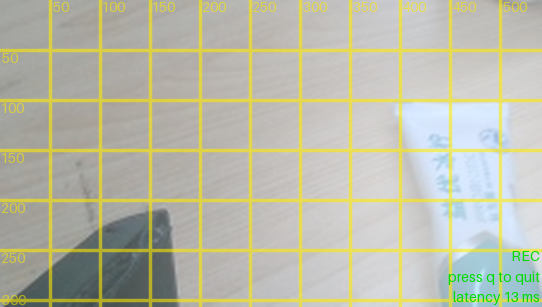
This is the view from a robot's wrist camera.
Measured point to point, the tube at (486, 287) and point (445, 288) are 1.3 cm apart.
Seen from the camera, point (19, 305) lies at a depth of 6.7 cm.
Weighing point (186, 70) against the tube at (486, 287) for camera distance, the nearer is the tube at (486, 287).
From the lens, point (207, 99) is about 23.2 cm away.
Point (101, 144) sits 22.6 cm from the camera.
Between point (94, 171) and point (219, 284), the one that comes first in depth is point (219, 284).
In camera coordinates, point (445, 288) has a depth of 15.5 cm.
